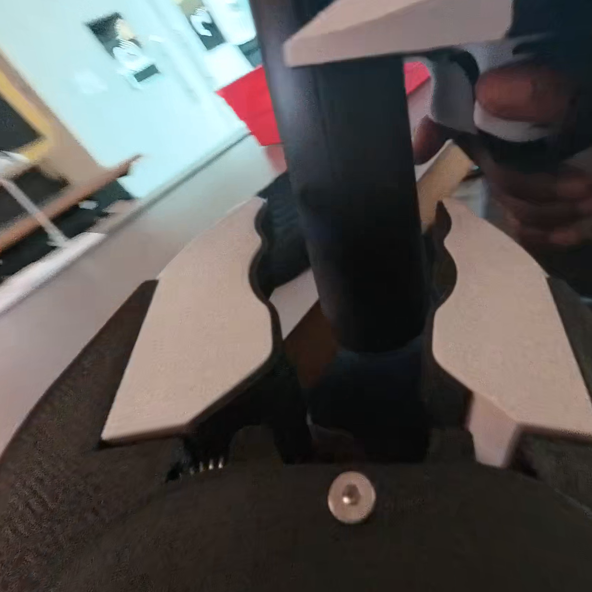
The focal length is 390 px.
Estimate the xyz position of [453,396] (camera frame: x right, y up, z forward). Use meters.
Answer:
(0.029, -0.017, 0.069)

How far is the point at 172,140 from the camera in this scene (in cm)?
488.3

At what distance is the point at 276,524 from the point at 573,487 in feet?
0.132

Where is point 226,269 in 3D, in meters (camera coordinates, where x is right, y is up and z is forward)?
(-0.015, 0.008, 0.097)

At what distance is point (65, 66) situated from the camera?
4171mm

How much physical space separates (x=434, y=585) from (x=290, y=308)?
0.169 meters

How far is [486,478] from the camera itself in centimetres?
5.3

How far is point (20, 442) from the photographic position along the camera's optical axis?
71mm

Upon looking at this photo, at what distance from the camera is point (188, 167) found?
2.763 feet

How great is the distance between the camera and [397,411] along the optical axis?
0.561 ft

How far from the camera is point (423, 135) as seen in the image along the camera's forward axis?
141 mm

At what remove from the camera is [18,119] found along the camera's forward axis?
24.68 inches

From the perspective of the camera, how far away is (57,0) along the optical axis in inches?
157.04

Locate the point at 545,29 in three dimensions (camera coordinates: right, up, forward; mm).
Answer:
(59, 63, 74)

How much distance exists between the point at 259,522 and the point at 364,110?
0.317 feet
